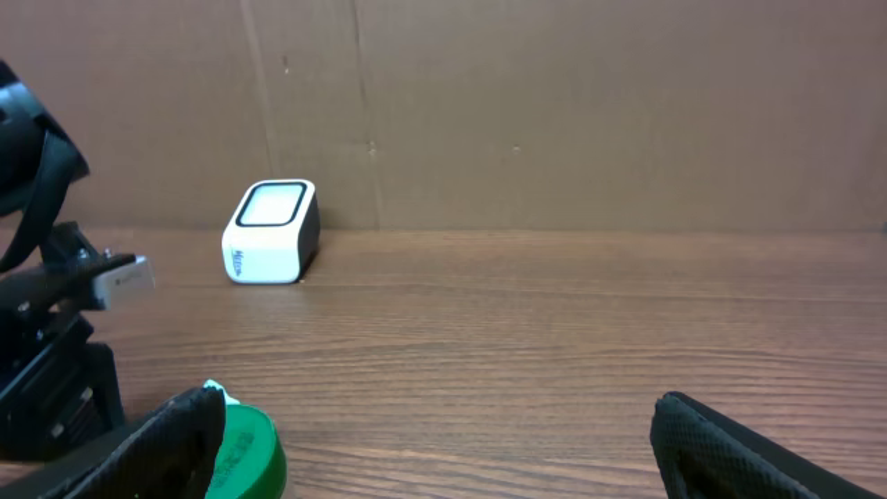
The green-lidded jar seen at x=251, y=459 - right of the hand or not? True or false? False
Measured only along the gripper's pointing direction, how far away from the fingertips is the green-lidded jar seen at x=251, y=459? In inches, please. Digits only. 2.9
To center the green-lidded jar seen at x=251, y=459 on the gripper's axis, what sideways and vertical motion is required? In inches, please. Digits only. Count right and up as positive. [-3.4, -4.1]
